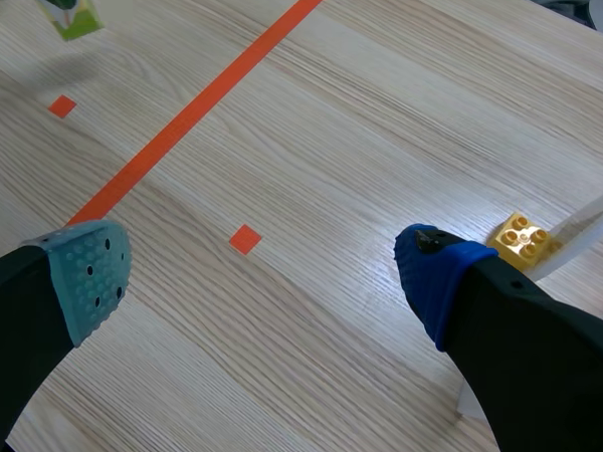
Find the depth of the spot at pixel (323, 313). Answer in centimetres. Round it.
30

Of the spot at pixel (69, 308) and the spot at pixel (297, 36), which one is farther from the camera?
spot at pixel (297, 36)

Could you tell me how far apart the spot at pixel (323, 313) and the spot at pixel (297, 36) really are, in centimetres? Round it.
28

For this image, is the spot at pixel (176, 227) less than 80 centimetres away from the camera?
yes

